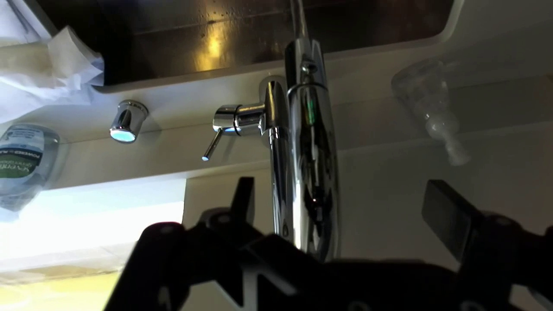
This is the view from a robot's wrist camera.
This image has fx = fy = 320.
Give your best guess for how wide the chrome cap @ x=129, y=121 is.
Roughly 42 millimeters.

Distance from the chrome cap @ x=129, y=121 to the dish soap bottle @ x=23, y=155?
I get 178 millimeters.

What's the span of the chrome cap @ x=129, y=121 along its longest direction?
I make the chrome cap @ x=129, y=121 about 73 millimeters.

